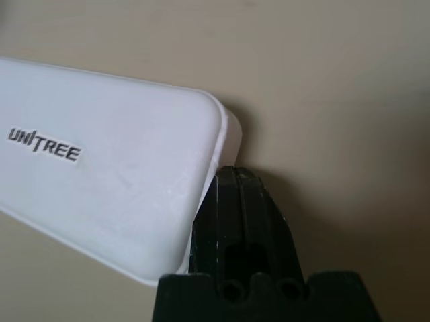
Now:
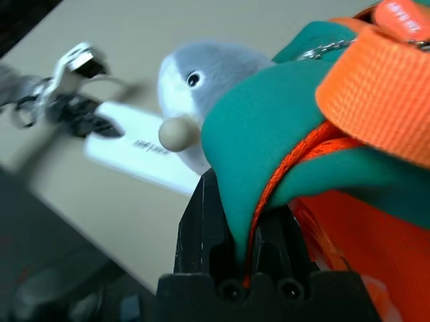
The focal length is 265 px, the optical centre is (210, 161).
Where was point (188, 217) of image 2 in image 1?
on the gripper
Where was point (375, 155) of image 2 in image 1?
moved
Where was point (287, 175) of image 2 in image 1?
moved
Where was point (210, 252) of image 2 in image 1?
on the gripper
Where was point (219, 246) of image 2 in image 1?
on the gripper
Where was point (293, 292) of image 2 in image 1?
on the gripper
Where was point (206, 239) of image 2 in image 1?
on the gripper
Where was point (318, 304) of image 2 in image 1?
on the gripper
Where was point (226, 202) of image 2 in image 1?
moved
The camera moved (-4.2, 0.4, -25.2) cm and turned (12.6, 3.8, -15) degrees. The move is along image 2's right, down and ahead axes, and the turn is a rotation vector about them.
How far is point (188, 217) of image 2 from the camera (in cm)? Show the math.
Same point in image 1: it moves with the camera, so can't triangulate
Estimated depth ≈ 9.5 cm
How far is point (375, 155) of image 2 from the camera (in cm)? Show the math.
Same point in image 1: it moved, so can't triangulate
Estimated depth ≈ 7.4 cm
